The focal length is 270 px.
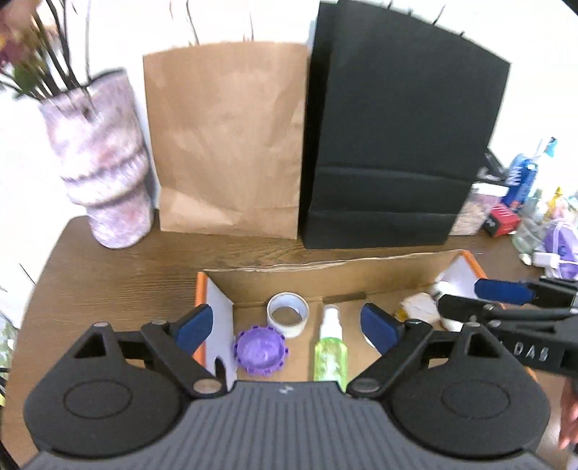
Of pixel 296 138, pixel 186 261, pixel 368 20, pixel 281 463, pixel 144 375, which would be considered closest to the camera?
pixel 281 463

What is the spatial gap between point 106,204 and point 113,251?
86 mm

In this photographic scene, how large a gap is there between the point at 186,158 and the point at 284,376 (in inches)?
11.33

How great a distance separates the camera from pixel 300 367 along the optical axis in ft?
0.848

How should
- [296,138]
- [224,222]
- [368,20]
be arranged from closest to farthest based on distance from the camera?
[368,20], [296,138], [224,222]

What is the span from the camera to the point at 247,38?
268 mm

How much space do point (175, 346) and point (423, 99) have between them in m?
0.322

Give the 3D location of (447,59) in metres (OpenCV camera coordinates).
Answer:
(0.180, -0.204, 0.212)

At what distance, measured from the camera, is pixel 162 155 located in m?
0.326

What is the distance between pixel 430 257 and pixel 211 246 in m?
0.293

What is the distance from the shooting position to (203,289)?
236 mm

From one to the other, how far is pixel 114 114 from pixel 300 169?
0.783 ft

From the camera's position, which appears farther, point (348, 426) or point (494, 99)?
point (494, 99)

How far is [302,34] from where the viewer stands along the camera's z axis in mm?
273

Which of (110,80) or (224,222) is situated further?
(224,222)

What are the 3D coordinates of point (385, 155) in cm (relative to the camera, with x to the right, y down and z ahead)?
(11.8, -10.3, 29.8)

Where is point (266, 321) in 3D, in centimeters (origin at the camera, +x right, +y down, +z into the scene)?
(-2.5, 9.0, 29.5)

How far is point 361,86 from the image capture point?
24.1cm

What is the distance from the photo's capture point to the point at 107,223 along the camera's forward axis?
318 mm

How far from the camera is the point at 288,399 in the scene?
5.5 centimetres

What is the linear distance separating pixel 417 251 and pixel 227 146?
326 millimetres

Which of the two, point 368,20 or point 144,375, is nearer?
point 144,375

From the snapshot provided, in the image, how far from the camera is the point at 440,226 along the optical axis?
1.269 feet
